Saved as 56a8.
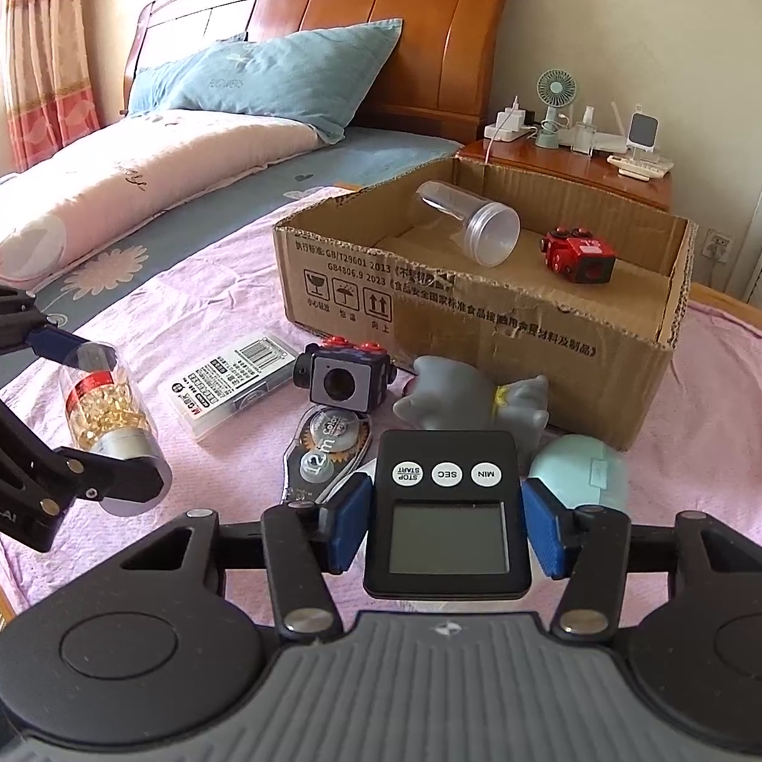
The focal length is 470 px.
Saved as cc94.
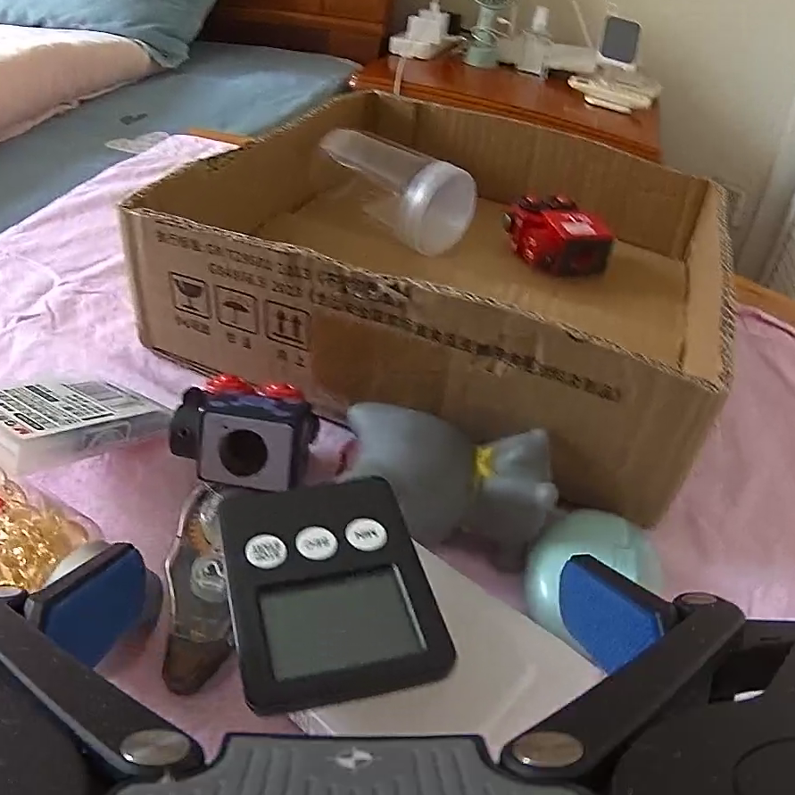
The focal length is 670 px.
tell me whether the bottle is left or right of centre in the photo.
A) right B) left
A) right
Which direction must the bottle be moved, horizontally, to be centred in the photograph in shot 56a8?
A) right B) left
A) right
